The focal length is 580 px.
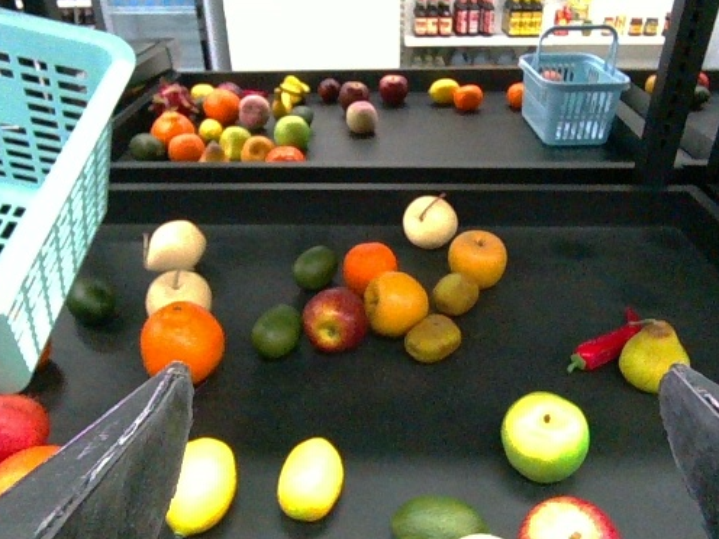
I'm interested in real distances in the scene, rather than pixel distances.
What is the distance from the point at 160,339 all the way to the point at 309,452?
224 millimetres

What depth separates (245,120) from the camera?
1.408 metres

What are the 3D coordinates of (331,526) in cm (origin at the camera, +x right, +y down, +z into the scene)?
(-2.6, 24.3, 55.0)

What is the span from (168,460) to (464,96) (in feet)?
4.901

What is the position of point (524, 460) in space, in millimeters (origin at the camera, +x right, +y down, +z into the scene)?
(160, 185, 560)

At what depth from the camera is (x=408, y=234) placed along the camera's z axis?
948 mm

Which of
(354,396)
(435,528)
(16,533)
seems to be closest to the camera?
(16,533)

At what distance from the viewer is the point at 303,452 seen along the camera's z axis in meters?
0.562

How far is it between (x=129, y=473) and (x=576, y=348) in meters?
0.740

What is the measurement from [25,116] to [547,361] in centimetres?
64.7

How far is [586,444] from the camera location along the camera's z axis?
1.825 ft

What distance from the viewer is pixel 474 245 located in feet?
2.784

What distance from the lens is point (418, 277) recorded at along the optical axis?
2.939 ft

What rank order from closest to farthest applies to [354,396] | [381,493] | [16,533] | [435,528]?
1. [16,533]
2. [435,528]
3. [381,493]
4. [354,396]

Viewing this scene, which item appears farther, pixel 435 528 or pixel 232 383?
pixel 232 383

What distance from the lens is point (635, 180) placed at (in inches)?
39.77

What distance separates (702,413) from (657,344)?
0.652 m

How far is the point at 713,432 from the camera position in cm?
8.5

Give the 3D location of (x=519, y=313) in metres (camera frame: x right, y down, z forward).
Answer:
(0.224, 0.062, 0.802)

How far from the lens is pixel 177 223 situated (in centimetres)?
89.4

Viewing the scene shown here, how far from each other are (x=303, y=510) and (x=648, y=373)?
413mm

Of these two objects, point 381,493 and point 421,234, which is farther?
point 421,234
